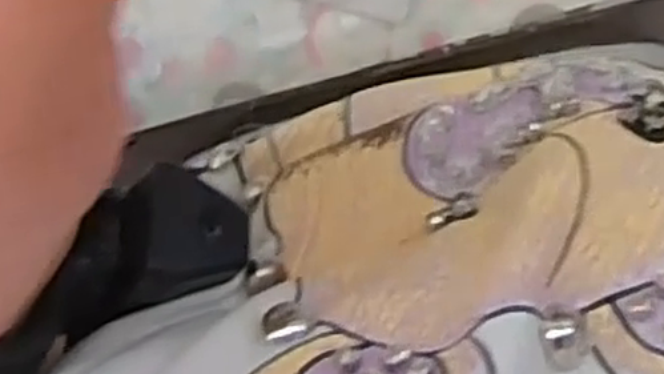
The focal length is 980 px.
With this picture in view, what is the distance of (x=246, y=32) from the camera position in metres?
0.336

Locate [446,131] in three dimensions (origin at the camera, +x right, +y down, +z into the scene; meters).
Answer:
(0.035, -0.017, 0.298)

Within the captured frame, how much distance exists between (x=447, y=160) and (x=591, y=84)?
0.047 metres

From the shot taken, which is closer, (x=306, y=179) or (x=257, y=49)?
(x=306, y=179)

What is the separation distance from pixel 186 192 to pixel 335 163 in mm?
60

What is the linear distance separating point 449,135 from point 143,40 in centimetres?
11.0

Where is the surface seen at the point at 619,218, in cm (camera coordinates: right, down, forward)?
(7.0, 0.8, 23.8)

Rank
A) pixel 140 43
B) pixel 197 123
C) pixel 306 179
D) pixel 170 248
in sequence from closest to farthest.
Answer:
1. pixel 170 248
2. pixel 306 179
3. pixel 140 43
4. pixel 197 123

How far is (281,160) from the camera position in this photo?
1.054 feet

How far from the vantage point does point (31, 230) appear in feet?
0.551

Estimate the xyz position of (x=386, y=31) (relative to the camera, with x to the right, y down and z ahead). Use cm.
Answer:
(1.9, -5.4, 33.9)

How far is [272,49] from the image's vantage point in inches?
13.38

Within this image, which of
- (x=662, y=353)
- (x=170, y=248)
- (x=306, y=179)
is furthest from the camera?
(x=306, y=179)

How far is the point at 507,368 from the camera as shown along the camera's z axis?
8.00 inches

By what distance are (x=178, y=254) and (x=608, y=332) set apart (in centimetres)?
10.9

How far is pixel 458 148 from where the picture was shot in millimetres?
292

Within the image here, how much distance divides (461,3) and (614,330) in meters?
0.145

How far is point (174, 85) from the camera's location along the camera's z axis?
1.116 feet

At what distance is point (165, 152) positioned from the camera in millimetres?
397

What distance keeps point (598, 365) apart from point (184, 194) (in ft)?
0.365

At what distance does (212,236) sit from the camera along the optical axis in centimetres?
26.1

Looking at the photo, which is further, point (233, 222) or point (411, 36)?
point (411, 36)

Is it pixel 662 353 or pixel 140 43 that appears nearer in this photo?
pixel 662 353
